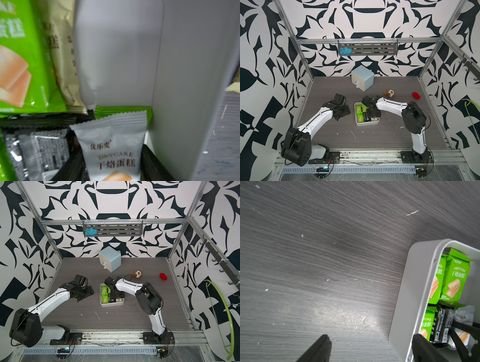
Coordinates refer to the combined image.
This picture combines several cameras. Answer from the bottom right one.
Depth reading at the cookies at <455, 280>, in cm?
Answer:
18.5cm
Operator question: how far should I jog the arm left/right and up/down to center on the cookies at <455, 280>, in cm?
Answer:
right by 14.6cm, up by 0.2cm
